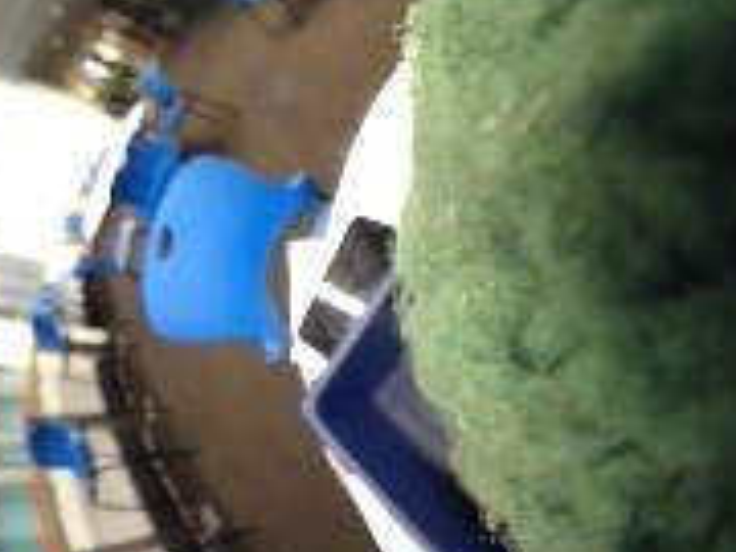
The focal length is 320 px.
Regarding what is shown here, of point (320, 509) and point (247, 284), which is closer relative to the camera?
point (247, 284)

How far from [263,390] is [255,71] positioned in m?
2.245

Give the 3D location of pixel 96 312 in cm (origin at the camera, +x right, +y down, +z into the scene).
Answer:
(-295.7, 37.3, 268.1)

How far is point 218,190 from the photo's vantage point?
67.5 centimetres

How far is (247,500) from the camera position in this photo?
1.235 m

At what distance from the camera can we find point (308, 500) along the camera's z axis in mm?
1097

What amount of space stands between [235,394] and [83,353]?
1.965 metres

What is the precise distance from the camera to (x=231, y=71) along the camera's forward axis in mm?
2256

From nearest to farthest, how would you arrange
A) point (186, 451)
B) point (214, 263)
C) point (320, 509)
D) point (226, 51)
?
point (214, 263)
point (320, 509)
point (186, 451)
point (226, 51)

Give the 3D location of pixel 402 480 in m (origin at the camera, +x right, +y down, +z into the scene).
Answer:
(0.034, 0.174, 0.240)

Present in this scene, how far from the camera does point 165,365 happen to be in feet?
5.805

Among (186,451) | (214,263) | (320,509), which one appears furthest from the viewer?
(186,451)

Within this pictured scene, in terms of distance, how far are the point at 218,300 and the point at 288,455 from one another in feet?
3.034

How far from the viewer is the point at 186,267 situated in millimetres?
619

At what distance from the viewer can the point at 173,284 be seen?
0.613 m

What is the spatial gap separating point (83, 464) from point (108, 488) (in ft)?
1.411

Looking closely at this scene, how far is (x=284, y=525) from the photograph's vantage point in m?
1.113

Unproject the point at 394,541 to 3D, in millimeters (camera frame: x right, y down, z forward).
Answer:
(39, 291, 280)

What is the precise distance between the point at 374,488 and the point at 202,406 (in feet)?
5.513

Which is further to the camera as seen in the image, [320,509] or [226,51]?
[226,51]

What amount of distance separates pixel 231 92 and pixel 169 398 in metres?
2.325

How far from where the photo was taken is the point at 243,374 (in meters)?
1.414

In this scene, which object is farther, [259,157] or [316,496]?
[259,157]
